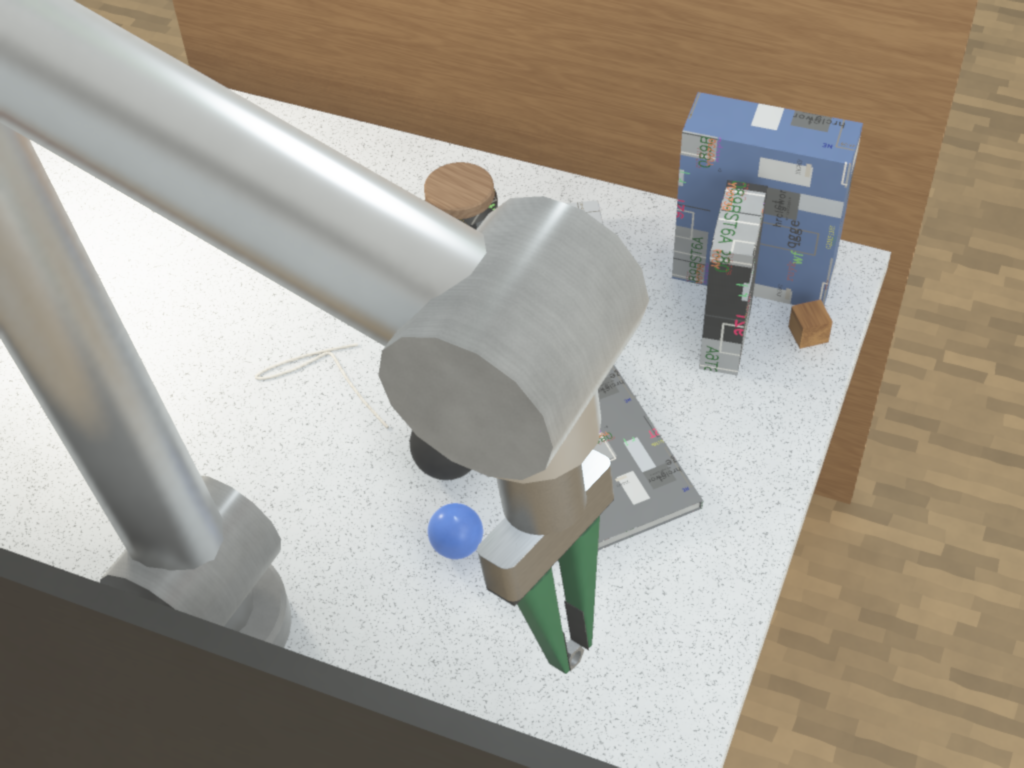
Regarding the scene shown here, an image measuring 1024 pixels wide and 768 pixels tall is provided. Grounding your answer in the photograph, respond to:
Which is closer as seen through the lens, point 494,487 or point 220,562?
point 220,562

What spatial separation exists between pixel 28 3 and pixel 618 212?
2.888ft

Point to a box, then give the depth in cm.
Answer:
(732, 276), 130.3 cm

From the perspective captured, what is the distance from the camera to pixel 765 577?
1262 millimetres

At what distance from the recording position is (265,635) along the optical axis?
3.947 feet

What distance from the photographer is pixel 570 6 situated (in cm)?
179.4

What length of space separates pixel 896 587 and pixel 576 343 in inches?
64.51

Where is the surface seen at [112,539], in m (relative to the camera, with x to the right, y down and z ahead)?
(-0.355, 0.138, 1.310)

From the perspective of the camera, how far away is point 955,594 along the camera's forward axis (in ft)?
7.235

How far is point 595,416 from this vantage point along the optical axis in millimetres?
770

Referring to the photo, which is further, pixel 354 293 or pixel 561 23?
pixel 561 23

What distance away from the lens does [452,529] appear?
1.250 metres

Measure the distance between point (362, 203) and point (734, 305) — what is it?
66.7 cm

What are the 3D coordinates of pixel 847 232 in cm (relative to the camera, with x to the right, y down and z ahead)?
(43.1, -19.5, 189.5)

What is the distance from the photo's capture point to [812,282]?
4.678 feet

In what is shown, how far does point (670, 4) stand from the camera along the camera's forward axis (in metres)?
1.736

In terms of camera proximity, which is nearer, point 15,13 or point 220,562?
point 15,13

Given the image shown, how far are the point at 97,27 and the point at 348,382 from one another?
69.0cm

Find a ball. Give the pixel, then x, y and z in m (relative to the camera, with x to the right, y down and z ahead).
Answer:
[455,531], at (-0.048, 0.125, 1.250)
